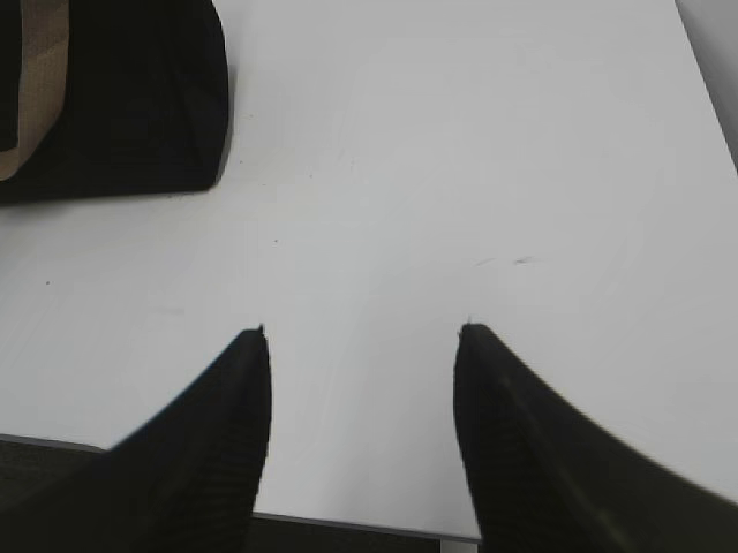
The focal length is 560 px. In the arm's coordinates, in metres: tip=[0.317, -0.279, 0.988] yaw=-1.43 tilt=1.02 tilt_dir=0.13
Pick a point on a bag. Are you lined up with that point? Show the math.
Bag: pixel (117, 110)
Going straight down, the gripper lands at: (356, 534)
Offset right in the picture ≈ -0.151 m
Offset up in the picture ≈ 0.239 m
Picture right, in the arm's axes = (cos(yaw), sin(yaw)) = (cos(-1.43), sin(-1.43)) = (0.140, -0.990)
Picture up, in the arm's axes = (-sin(yaw), cos(yaw)) = (0.990, 0.140)
Move = offset right * picture right + offset up * picture up = -0.151 * (0.140, -0.990) + 0.239 * (0.990, 0.140) = (0.215, 0.183) m
New position = tip + move = (0.317, -0.279) + (0.215, 0.183) = (0.532, -0.096) m
Distance to move = sqrt(0.215^2 + 0.183^2) = 0.282 m
Lined up (within 0.02 m)? 0.282 >= 0.02, so no
